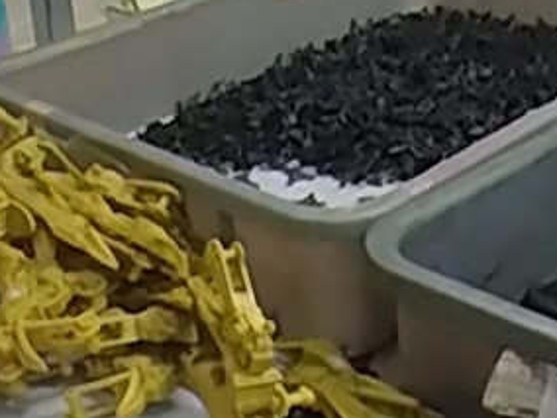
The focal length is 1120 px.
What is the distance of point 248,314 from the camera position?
0.541m

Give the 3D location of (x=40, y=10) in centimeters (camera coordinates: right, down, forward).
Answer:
(-23.3, -19.5, 107.9)

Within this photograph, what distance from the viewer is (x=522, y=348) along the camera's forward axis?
473 millimetres

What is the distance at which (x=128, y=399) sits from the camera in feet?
1.856

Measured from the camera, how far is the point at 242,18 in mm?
936

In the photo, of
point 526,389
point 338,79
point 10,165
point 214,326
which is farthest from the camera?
point 338,79

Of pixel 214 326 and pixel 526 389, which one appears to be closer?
pixel 526 389

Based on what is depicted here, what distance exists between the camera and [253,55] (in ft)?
3.138

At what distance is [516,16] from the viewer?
40.98 inches

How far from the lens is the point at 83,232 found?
568 mm

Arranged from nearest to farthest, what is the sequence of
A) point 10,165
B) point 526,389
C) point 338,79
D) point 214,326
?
1. point 526,389
2. point 214,326
3. point 10,165
4. point 338,79

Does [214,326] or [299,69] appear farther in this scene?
[299,69]

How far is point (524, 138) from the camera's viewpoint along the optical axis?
0.625m

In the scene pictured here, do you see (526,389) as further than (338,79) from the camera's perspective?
No

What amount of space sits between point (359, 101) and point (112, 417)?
399mm

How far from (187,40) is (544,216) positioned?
37.2 cm

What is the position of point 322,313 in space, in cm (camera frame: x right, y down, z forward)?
(2.3, 5.5, 60.5)

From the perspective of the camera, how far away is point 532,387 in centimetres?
47.1

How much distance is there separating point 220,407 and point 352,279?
9.3 cm

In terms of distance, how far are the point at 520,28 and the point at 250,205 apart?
0.500 meters

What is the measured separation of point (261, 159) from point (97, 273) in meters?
0.260

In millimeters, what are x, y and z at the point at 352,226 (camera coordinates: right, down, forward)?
(35, 9, 554)

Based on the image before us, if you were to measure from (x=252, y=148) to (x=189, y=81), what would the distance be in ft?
0.369
